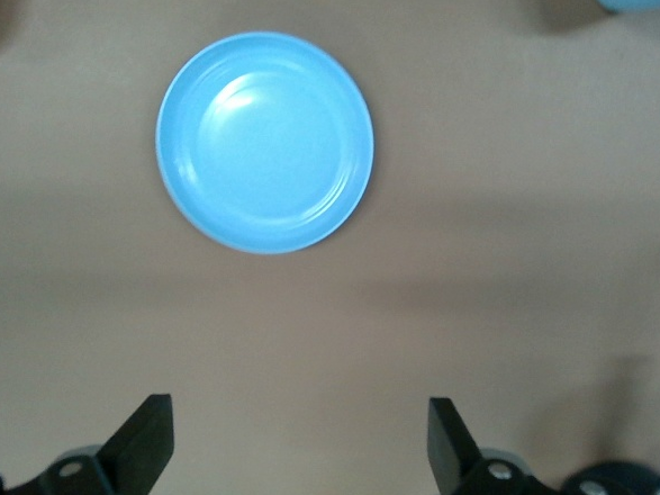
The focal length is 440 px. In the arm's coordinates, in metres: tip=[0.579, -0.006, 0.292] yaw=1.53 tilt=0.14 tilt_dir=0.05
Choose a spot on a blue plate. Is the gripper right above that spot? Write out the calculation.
Blue plate: at (264, 129)
Spot straight below the gripper: (315, 238)
Offset right in the image ≈ -0.045 m
Offset up in the image ≈ 0.104 m
Image right, in the arm's axes = (cos(yaw), sin(yaw)) = (cos(1.53), sin(1.53)) = (0.041, 0.999)
Image up, in the arm's axes = (-sin(yaw), cos(yaw)) = (-0.999, 0.041)
Move = offset right × image right + offset up × image up = -0.045 × (0.041, 0.999) + 0.104 × (-0.999, 0.041) = (-0.106, -0.041) m
New position = tip + move = (0.579, -0.006) + (-0.106, -0.041) = (0.473, -0.047) m
Length of the move = √((-0.106)² + (-0.041)²) = 0.114 m
Lined up (within 0.02 m)? 0.114 ≥ 0.02, so no
